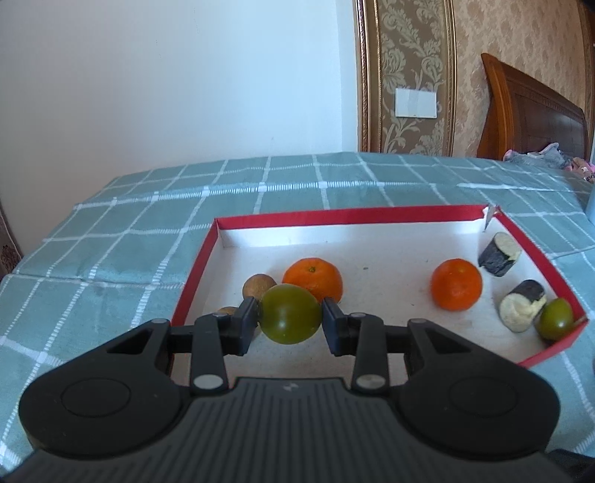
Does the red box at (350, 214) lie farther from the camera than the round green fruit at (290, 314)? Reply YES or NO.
YES.

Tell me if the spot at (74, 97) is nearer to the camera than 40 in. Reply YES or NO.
YES.

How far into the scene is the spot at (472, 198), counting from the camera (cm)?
Approximately 36.4 cm.

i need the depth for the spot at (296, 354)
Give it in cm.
Approximately 17.4 cm.

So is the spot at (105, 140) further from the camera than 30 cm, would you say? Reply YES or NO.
YES.

